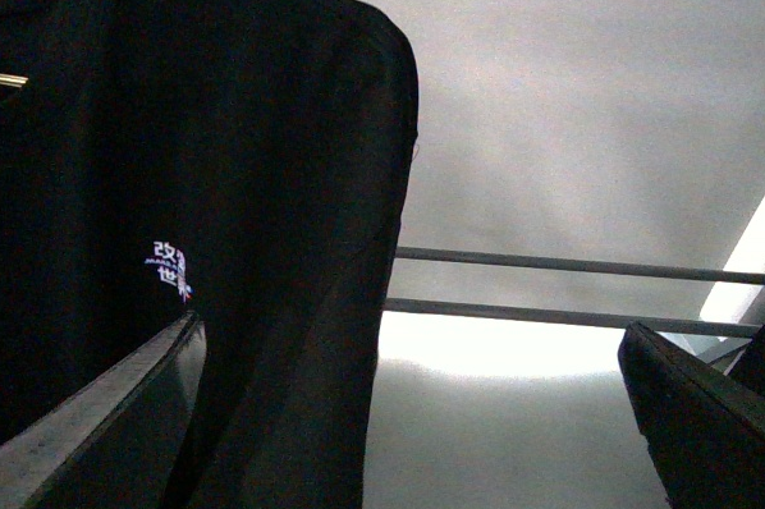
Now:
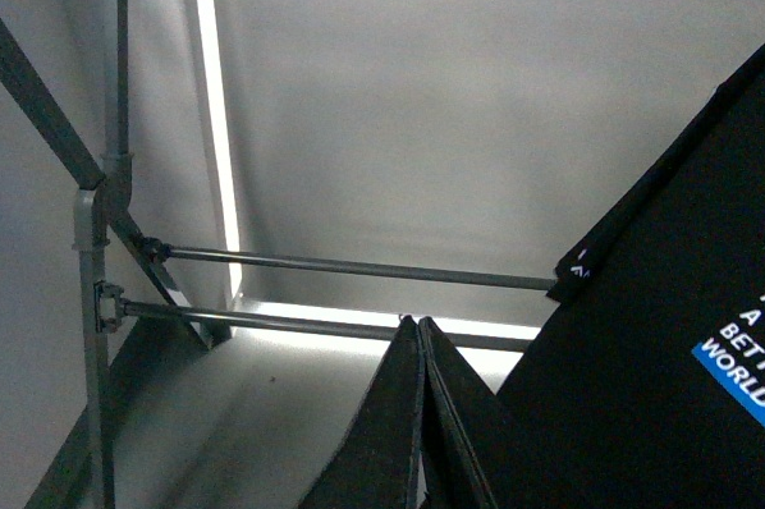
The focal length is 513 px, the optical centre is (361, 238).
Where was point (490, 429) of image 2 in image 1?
on the gripper
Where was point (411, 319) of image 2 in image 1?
on the gripper
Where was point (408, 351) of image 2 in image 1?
on the gripper
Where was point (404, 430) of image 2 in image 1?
on the gripper
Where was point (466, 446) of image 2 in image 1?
on the gripper
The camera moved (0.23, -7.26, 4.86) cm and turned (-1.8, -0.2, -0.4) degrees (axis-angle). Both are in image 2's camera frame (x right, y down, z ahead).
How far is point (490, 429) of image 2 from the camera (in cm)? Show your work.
Same point in image 1: it moves with the camera, so can't triangulate
Estimated depth ≈ 7.0 cm
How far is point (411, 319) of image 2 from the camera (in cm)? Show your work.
Same point in image 1: it moves with the camera, so can't triangulate
Estimated depth ≈ 9.8 cm
